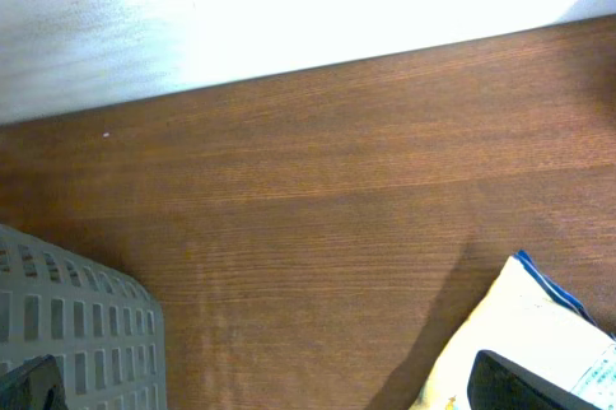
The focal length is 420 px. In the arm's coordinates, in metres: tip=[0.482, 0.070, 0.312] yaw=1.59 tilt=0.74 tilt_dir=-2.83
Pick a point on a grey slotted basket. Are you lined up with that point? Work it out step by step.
Grey slotted basket: at (56, 306)
Spot straight below the gripper: (353, 344)
Gap right in the picture ≈ -0.196 m
Gap up in the picture ≈ 0.027 m
Picture right, in the arm's axes = (cos(yaw), sin(yaw)) = (cos(1.59), sin(1.59)) = (-0.019, 1.000)
Picture up, in the arm's axes = (-sin(yaw), cos(yaw)) = (-1.000, -0.019)
Move = gap right · picture right + gap up · picture up = -0.196 · (-0.019, 1.000) + 0.027 · (-1.000, -0.019) = (-0.023, -0.197) m
New position = tip + move = (0.482, 0.070) + (-0.023, -0.197) = (0.459, -0.127) m
Distance to move = √((-0.023)² + (-0.197)²) = 0.198 m
Lined up (within 0.02 m)? 0.198 ≥ 0.02, so no
